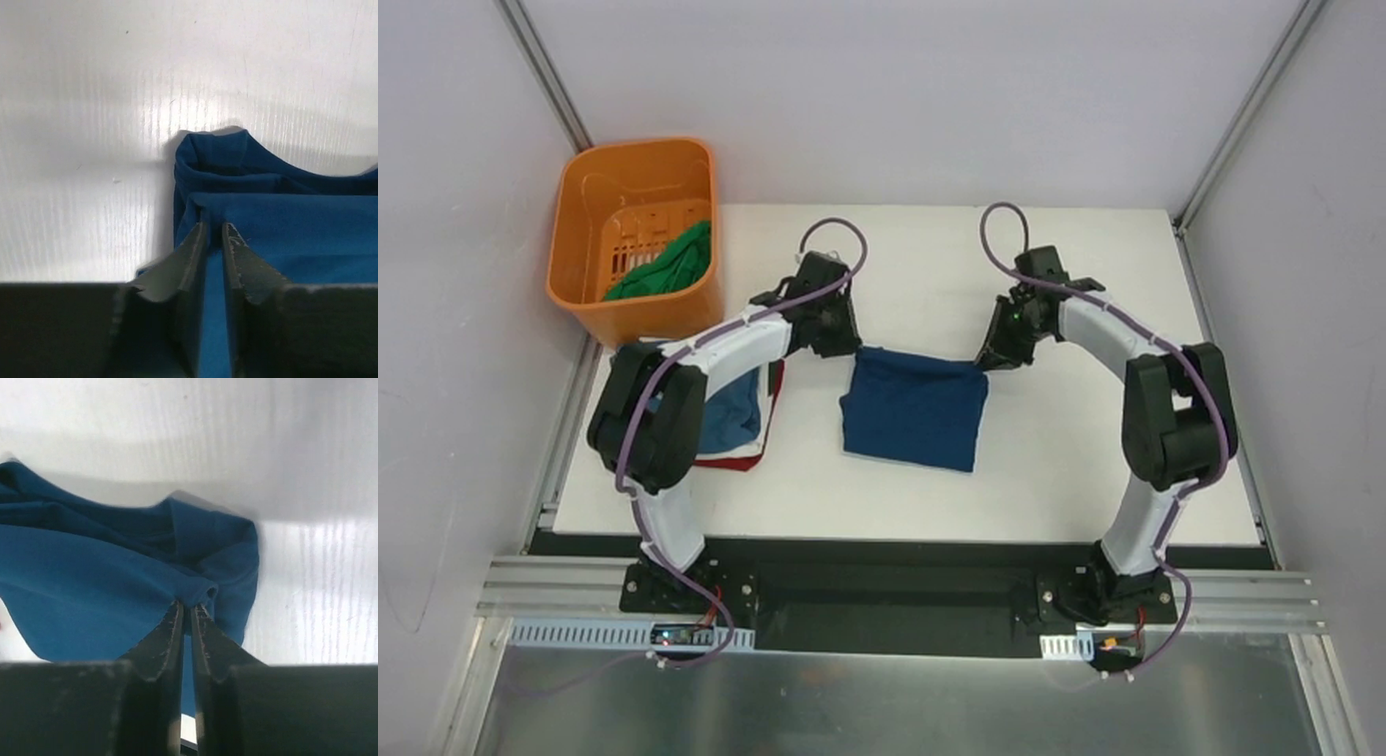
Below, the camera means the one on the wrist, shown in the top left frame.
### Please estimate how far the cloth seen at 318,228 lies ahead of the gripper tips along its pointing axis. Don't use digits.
Two centimetres.

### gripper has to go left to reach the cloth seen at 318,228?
No.

